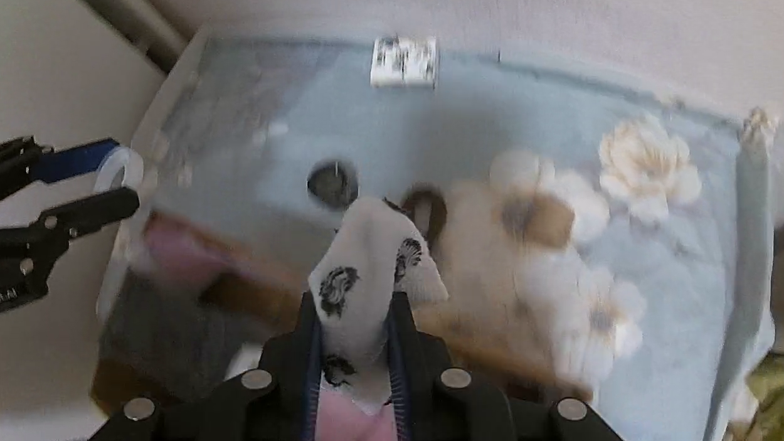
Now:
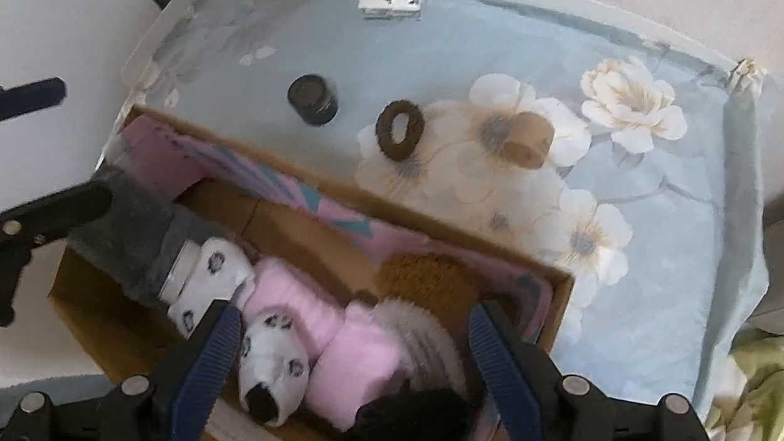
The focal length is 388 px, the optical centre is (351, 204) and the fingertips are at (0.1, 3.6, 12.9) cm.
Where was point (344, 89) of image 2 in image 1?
[363, 171]
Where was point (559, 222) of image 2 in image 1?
[578, 301]
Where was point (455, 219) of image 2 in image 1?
[480, 309]
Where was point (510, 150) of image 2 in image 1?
[531, 233]
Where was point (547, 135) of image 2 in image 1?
[570, 222]
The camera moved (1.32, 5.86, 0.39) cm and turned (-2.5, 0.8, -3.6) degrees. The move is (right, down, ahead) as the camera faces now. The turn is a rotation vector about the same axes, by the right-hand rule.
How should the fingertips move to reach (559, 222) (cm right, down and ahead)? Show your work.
Same point in image 1: (578, 301)
Lens distortion: too large to triangulate
Estimated depth ≈ 24.4 cm
Right of the camera ≈ 14.6 cm
Down from the camera ≈ 1.2 cm
From the fingertips = (right, down, depth) - fingertips = (14.6, 1.2, 24.4) - (0.1, 3.6, 12.9) = (14.5, -2.4, 11.5) cm
Between the fingers? no
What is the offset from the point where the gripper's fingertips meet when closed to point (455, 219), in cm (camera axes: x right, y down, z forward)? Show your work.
Same point in image 1: (480, 309)
Lens distortion: too large to triangulate
Estimated depth ≈ 26.6 cm
Right of the camera ≈ 7.4 cm
Down from the camera ≈ 1.1 cm
From the fingertips = (right, down, depth) - fingertips = (7.4, 1.1, 26.6) - (0.1, 3.6, 12.9) = (7.3, -2.5, 13.7) cm
Between the fingers? no
